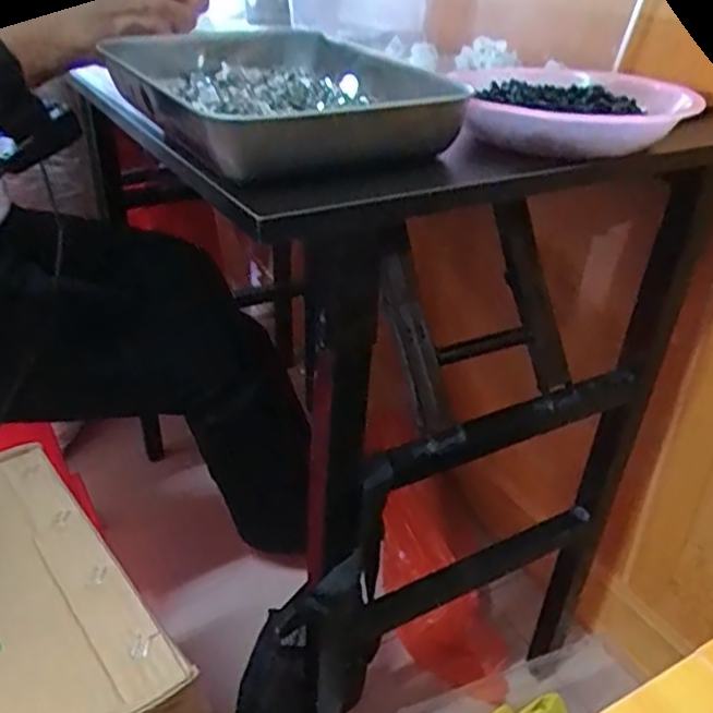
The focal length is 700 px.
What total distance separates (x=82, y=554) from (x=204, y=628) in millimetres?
569

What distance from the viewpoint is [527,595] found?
1165 mm

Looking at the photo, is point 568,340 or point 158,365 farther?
point 568,340

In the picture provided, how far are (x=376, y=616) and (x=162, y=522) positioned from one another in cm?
52.0

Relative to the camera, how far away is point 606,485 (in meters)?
0.807

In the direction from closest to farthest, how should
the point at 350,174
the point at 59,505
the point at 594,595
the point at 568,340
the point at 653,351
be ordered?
the point at 350,174 < the point at 59,505 < the point at 653,351 < the point at 594,595 < the point at 568,340

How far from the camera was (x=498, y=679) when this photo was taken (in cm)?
86.4

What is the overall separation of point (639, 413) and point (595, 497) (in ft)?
0.454

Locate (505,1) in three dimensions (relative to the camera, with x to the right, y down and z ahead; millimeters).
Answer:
(181, -432, 856)

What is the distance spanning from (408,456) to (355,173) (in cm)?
24.1

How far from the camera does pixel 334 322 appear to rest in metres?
0.475

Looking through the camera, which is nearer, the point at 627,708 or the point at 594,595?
the point at 627,708

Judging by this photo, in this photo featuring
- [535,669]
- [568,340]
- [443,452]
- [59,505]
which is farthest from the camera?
[568,340]

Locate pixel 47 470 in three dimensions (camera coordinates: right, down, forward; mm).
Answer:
(-255, 94, 581)

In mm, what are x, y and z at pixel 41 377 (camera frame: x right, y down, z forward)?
(-353, 24, 789)

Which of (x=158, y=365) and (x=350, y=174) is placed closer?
(x=350, y=174)

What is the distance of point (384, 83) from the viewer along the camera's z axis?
53.9 centimetres

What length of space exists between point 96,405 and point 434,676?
1.918 ft

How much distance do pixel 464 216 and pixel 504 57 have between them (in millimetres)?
283

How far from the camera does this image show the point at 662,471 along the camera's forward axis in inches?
33.50

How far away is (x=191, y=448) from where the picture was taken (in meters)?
1.319

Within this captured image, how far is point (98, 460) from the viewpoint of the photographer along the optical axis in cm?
129.8

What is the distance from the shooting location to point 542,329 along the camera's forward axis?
649 millimetres
